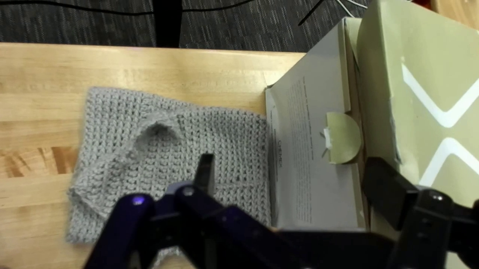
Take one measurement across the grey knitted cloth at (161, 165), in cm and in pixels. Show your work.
Physical size ≈ 18.2 cm
Opposite edges: (76, 165), (267, 165)
Apparent size = 267 - 76 = 191 px
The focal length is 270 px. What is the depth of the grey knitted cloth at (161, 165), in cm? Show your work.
Distance = focal length × physical size / apparent size = 270 × 18.2 / 191 = 25.7 cm
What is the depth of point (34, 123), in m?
0.262
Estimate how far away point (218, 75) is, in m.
0.310
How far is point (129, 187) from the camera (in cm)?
25.6
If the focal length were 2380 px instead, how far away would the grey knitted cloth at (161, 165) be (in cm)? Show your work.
Distance = focal length × physical size / apparent size = 2380 × 18.2 / 191 = 226.8 cm
